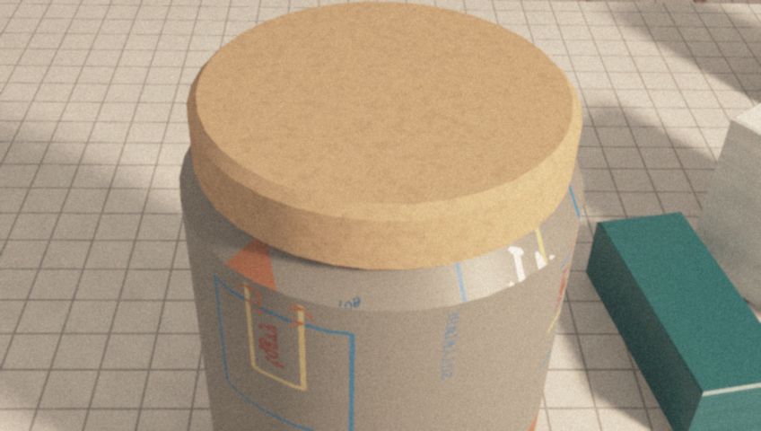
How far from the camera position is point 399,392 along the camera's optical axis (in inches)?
6.98

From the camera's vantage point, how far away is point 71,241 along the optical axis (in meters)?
0.323

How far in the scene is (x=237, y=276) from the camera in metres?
0.171

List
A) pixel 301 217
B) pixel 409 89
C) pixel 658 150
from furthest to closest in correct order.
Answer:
pixel 658 150 > pixel 409 89 > pixel 301 217

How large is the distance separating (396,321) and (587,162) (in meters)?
0.222

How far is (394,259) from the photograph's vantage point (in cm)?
16.0

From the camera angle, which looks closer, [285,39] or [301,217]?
[301,217]

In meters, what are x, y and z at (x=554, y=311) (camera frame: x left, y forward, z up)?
(-0.036, 0.192, -0.020)

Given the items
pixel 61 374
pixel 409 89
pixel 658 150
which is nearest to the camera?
pixel 409 89

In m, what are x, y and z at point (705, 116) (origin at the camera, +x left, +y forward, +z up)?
(-0.140, 0.396, 0.043)

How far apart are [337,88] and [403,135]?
0.79 inches

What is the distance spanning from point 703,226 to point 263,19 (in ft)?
0.788

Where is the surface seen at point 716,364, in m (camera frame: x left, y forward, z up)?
(-0.093, 0.255, -0.041)

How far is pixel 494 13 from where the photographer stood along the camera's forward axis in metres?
0.463

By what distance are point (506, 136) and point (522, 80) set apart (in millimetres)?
21

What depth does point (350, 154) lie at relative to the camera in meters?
0.165

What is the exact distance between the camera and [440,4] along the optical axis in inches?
18.51

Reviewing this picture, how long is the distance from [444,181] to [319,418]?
58 mm

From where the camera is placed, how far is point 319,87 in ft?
0.597

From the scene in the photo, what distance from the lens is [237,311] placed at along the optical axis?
178 mm

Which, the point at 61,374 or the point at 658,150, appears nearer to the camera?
the point at 61,374

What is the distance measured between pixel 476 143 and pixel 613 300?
14.6 centimetres

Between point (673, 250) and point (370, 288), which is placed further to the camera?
point (673, 250)
